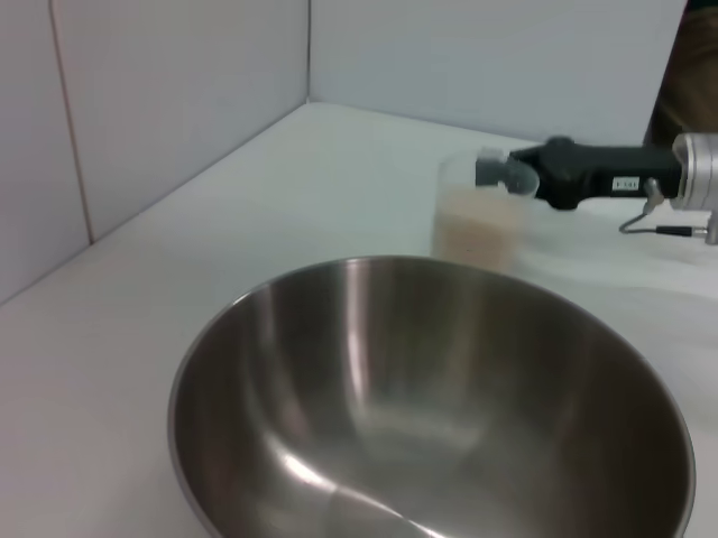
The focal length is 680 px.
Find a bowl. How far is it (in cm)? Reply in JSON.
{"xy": [367, 397], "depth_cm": 40.3}
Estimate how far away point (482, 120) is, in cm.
79.2
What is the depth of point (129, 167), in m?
0.569
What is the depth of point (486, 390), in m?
0.397
